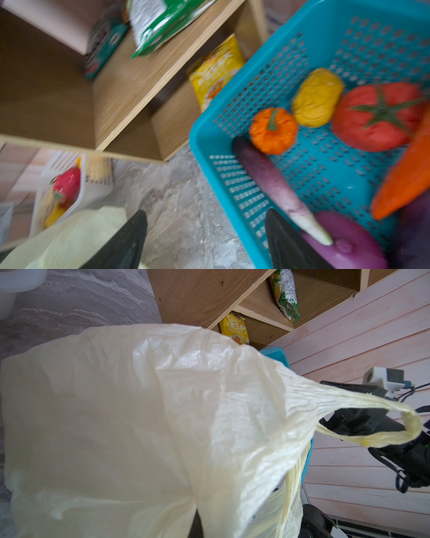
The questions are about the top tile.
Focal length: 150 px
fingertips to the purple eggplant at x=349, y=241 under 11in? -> Yes
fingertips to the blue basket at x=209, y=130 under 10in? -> Yes
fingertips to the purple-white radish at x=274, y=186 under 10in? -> Yes
